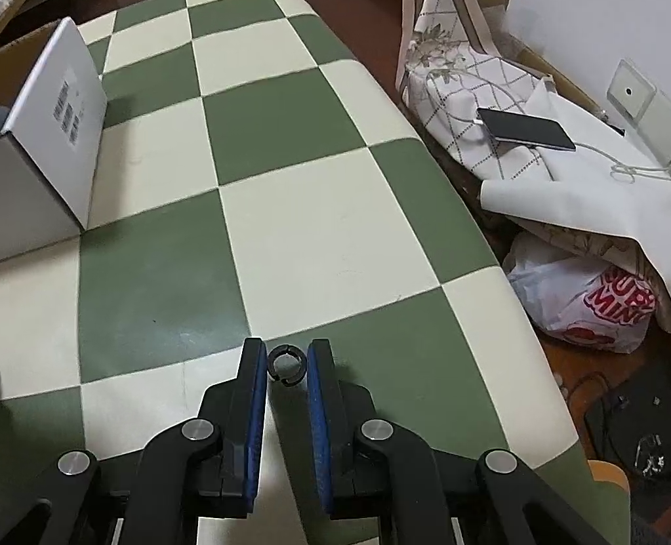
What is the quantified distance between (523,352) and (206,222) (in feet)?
0.465

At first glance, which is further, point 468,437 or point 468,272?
point 468,272

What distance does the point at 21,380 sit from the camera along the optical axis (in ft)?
0.438

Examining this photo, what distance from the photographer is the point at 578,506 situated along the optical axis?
0.110m

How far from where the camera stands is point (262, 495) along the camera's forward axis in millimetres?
118

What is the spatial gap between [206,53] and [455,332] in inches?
9.41

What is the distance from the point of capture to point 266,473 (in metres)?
0.122

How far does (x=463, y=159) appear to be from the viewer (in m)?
0.566

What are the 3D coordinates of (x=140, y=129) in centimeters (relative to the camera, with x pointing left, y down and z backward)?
(11.2, -8.3, -20.5)

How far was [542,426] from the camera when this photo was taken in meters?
0.126

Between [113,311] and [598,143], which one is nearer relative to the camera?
[113,311]

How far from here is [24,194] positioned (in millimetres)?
136

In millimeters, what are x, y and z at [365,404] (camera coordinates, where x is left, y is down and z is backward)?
(-7, 29, -87)

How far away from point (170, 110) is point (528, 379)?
23.0 cm

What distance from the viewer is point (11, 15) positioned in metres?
0.708

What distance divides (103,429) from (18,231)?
0.107 meters

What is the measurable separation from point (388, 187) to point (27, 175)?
15.9cm

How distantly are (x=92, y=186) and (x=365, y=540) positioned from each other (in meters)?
0.206

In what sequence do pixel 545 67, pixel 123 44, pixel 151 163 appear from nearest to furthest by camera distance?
pixel 151 163 < pixel 123 44 < pixel 545 67

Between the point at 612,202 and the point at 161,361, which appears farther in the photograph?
the point at 612,202

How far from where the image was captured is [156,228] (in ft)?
0.558

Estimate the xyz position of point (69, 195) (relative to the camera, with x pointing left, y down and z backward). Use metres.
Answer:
(0.122, -0.034, -0.155)

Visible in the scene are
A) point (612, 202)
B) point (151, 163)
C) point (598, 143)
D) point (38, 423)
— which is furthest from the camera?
point (598, 143)
